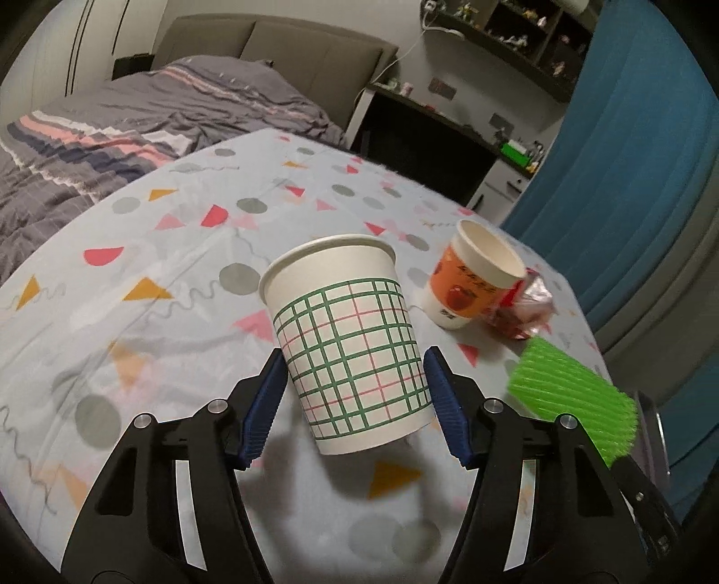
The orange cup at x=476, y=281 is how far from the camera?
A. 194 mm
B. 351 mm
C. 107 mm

A. 194 mm

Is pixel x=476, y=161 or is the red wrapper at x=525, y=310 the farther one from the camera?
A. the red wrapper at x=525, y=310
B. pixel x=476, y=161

B. pixel x=476, y=161

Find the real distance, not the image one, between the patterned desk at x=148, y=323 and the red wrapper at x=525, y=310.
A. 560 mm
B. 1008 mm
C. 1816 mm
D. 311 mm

D. 311 mm

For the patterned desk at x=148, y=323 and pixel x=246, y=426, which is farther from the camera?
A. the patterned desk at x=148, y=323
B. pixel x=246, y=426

A. the patterned desk at x=148, y=323

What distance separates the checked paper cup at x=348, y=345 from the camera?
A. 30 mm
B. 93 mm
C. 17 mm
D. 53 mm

B. 93 mm

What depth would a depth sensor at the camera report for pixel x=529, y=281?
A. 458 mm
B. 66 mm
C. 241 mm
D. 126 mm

C. 241 mm

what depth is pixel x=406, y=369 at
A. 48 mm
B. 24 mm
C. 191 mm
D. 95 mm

D. 95 mm

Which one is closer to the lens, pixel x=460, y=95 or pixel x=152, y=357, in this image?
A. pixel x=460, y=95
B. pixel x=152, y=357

B. pixel x=152, y=357

